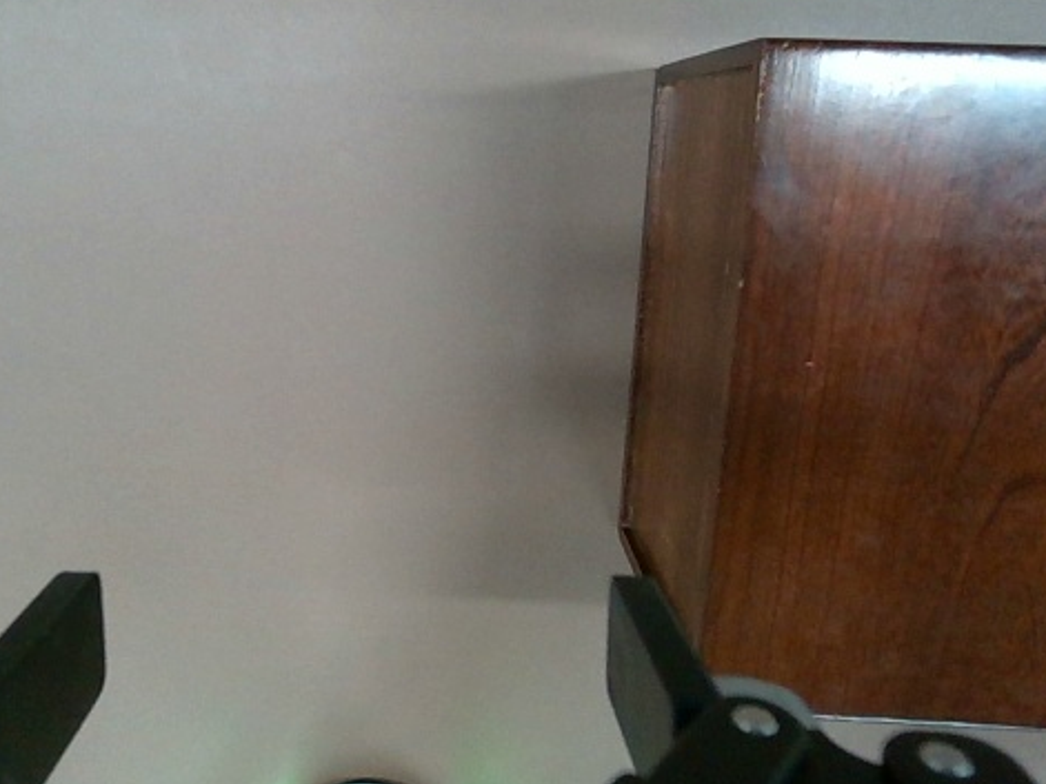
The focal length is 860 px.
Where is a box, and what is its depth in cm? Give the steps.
Position in the image: (893, 396)
Edge pixels: (863, 714), (881, 43)
Apparent size = √((881 − 863)² + (714 − 43)²) = 671 px
Real size ≈ 34.0 cm
Depth = focal length × real size ÷ apparent size = 860 × 34.0 ÷ 671 = 43.6 cm
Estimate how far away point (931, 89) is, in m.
0.388
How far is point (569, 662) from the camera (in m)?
0.684
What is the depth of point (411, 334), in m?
0.640
